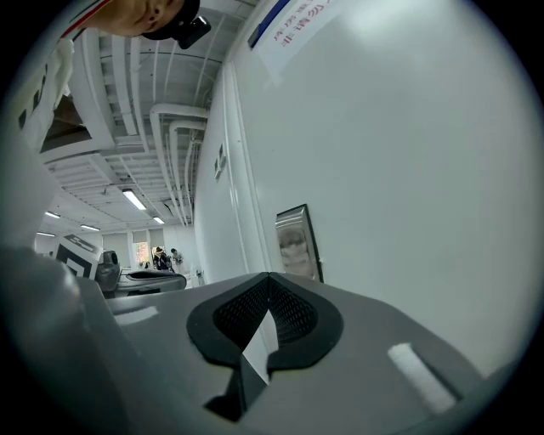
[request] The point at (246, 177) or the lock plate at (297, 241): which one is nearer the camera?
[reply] the lock plate at (297, 241)
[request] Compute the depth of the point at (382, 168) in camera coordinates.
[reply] approx. 9.0 cm
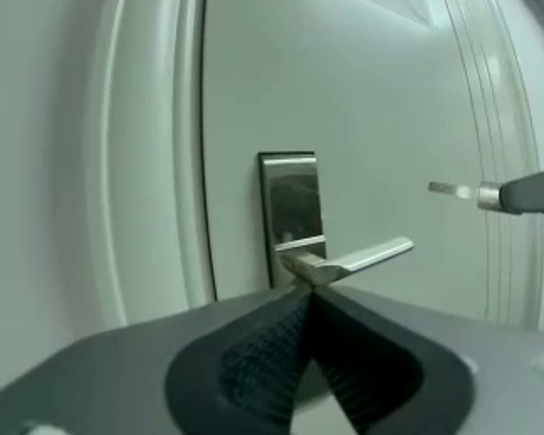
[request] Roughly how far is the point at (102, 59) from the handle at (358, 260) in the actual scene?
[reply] approx. 31.1 cm
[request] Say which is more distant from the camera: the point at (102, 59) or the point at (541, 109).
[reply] the point at (541, 109)
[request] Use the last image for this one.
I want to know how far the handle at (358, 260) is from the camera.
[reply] approx. 24.2 cm
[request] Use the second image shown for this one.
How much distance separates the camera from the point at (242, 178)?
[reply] approx. 26.3 cm
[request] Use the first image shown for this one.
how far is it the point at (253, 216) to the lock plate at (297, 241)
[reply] approx. 14.9 cm
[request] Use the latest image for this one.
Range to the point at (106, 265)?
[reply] approx. 21.3 cm
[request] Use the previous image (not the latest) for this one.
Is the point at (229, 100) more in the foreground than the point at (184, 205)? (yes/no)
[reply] yes
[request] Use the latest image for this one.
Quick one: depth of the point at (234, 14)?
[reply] approx. 24.0 cm
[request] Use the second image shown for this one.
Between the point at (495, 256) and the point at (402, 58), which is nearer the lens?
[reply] the point at (402, 58)
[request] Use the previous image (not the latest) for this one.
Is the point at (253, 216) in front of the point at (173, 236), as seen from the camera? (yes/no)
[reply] yes
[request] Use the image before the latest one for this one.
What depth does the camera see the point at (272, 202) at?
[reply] approx. 23.2 cm
